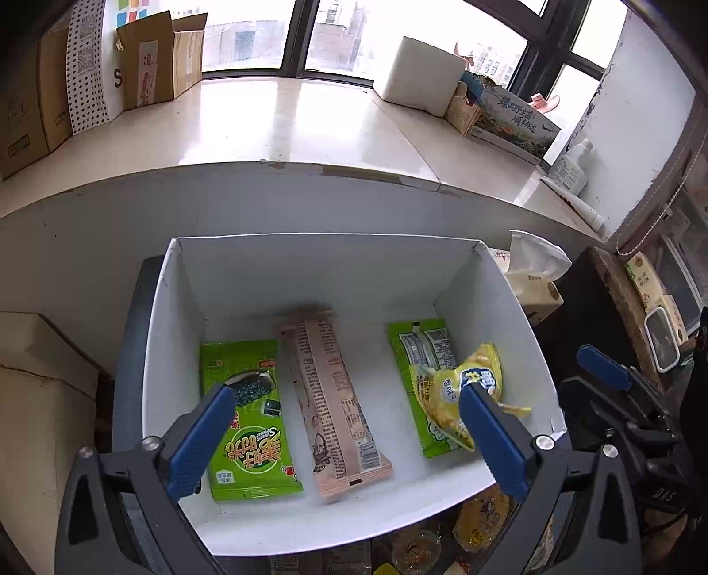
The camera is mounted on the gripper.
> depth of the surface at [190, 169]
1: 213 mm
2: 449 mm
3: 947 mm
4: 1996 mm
1
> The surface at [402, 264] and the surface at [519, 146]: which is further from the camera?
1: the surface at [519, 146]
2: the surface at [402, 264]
1
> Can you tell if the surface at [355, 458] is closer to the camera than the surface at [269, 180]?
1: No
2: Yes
2
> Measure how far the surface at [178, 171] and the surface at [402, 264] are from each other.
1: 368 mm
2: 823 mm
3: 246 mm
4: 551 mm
3
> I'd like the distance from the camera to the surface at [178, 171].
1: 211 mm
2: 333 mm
1
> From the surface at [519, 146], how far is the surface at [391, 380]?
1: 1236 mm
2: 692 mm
2
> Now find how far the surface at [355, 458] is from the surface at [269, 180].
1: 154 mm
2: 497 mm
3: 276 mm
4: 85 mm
3
